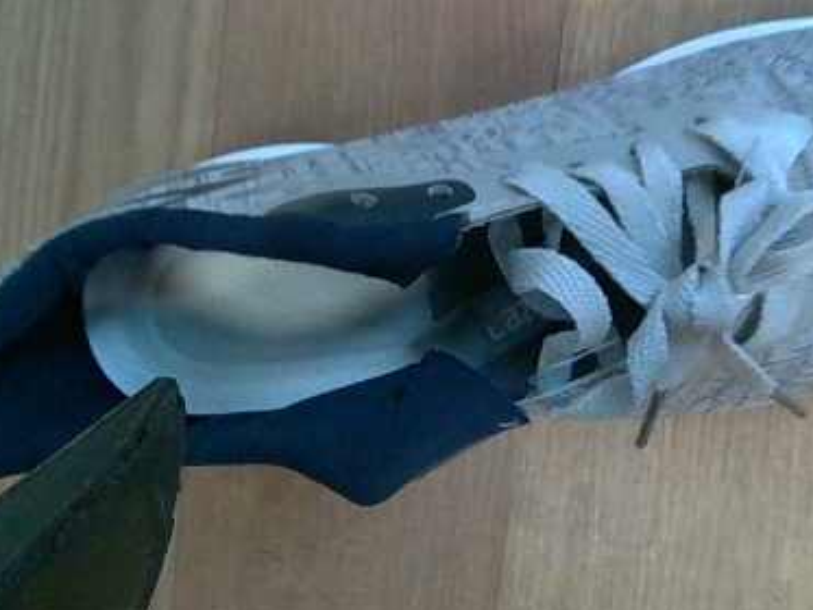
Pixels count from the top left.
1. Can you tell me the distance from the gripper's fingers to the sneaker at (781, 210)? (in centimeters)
7.5 centimetres
